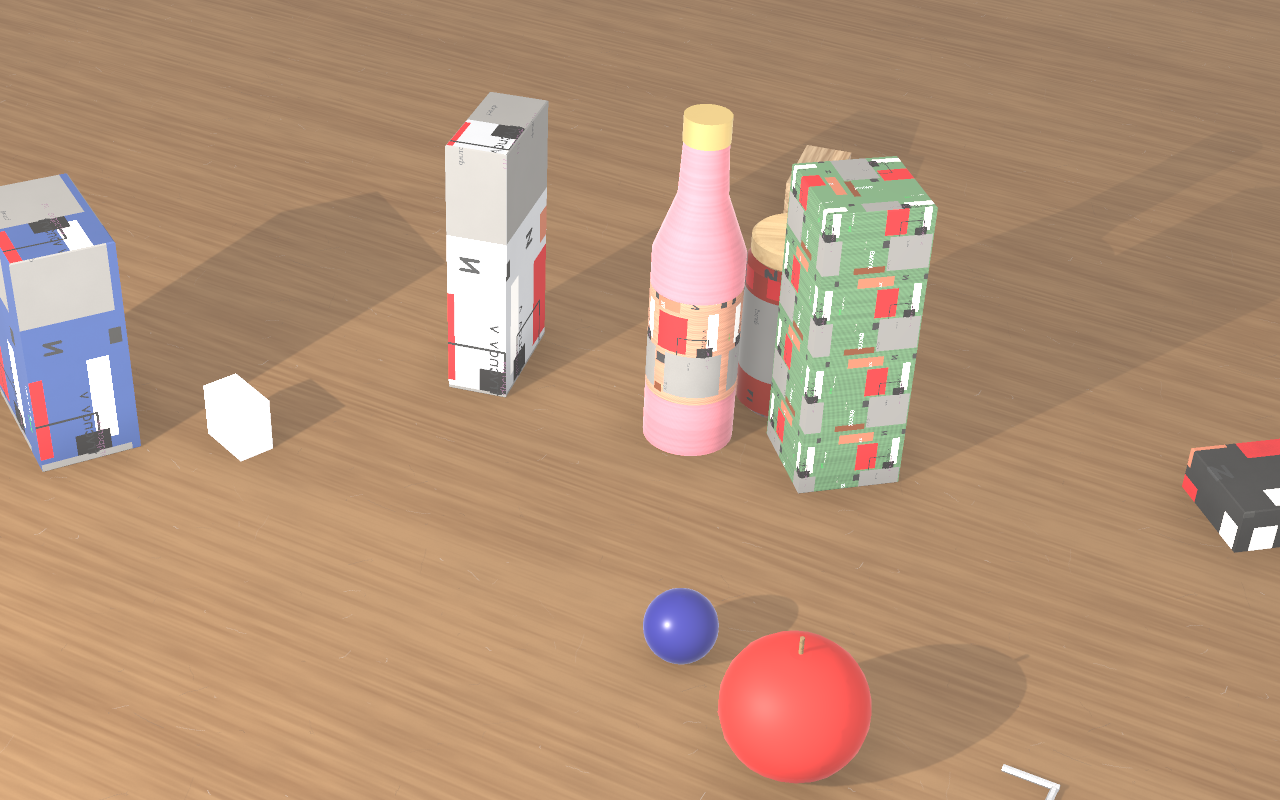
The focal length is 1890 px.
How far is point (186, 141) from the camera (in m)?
1.595
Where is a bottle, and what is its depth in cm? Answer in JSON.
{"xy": [696, 297], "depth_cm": 117.7}
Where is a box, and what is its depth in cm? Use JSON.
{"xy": [63, 326], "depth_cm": 115.4}
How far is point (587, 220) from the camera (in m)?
1.509
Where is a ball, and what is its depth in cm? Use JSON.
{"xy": [680, 626], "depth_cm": 104.7}
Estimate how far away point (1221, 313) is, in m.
1.428
